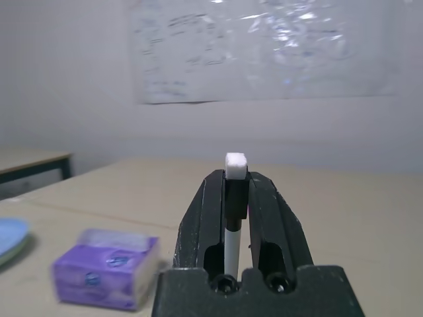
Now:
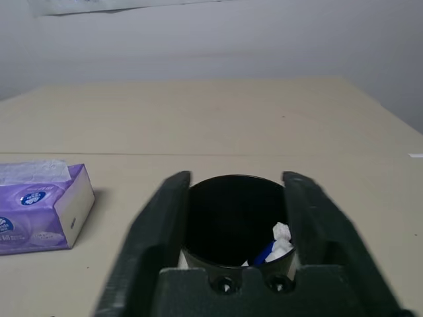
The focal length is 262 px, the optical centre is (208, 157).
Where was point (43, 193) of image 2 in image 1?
[125, 258]
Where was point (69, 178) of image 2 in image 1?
[147, 248]
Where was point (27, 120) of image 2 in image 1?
[115, 187]
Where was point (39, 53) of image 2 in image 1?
[133, 130]
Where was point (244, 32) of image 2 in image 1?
[310, 125]
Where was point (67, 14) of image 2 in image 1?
[160, 103]
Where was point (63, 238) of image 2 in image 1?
[131, 301]
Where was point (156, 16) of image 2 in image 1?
[230, 107]
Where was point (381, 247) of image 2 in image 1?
out of view
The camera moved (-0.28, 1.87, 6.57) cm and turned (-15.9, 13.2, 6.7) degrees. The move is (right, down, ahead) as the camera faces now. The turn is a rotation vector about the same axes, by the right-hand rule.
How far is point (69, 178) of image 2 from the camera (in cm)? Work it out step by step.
Same point in image 1: (147, 248)
Lens distortion: small
Without the rotation = (147, 248) rotated by (15.9, -13.2, -6.7) degrees = (92, 186)
Disparity in x = 92 - 69 = 23 px
Pixels from centre = 92 - 208 = -116 px
Depth = (focal length · move right - pixels from centre · move ahead) / disparity = (262 · (-0.28) - (-116) · 6.57) / 23 = (-73.36 - (-762.12)) / 23 = 688.76 / 23 = 29.9 cm
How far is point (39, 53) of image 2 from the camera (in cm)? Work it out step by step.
Same point in image 1: (133, 130)
Lens distortion: small
Without the rotation = (133, 130) rotated by (15.9, -13.2, -6.7) degrees = (45, 60)
Disparity in y = 60 - 53 = 7 px, too small to triangulate
Depth ≈ 129.8 cm
